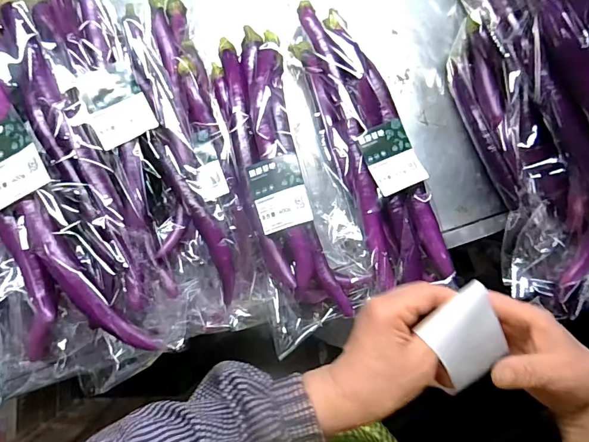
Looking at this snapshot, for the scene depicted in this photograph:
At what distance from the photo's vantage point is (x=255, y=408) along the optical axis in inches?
11.18

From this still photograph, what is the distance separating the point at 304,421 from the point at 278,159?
270 millimetres

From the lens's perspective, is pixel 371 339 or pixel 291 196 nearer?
pixel 371 339

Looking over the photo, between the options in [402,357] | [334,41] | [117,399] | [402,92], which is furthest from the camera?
[117,399]

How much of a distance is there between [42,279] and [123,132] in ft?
0.529

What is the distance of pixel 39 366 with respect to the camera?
0.475 meters

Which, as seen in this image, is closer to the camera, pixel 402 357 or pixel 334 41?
pixel 402 357

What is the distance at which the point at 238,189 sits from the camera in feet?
1.577

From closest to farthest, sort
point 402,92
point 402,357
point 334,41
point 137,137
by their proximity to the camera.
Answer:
point 402,357, point 137,137, point 334,41, point 402,92

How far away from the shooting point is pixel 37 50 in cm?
39.5

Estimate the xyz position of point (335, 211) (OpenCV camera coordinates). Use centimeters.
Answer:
(5.2, -1.2, 52.1)

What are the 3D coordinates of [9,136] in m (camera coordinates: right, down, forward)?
(-0.267, -0.079, 0.386)

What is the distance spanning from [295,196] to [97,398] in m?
1.163

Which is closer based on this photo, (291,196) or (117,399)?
(291,196)

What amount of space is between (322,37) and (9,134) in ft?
1.175

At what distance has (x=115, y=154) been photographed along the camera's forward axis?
40.3 cm

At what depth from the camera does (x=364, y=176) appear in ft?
1.581

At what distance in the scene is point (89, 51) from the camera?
430 mm

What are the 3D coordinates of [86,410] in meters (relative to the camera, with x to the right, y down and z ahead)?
(-0.591, 0.540, 1.174)

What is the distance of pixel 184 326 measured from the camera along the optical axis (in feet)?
1.406

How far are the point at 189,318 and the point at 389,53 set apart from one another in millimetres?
436

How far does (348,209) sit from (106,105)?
0.295m

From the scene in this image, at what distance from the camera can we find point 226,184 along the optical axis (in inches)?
18.23
